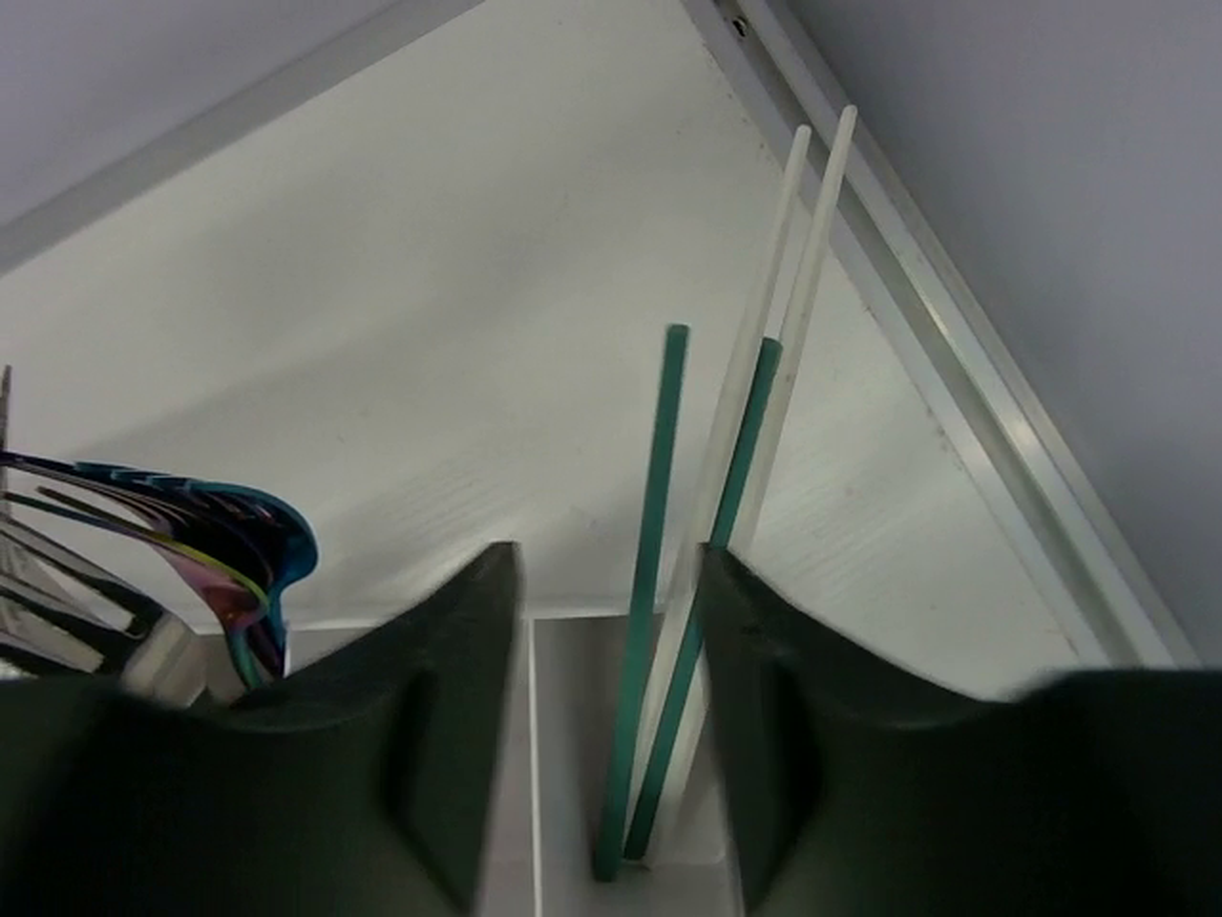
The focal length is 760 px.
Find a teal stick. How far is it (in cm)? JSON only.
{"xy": [655, 501], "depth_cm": 26.8}
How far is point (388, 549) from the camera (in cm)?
28.2
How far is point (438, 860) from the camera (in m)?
0.080
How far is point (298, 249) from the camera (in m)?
0.303
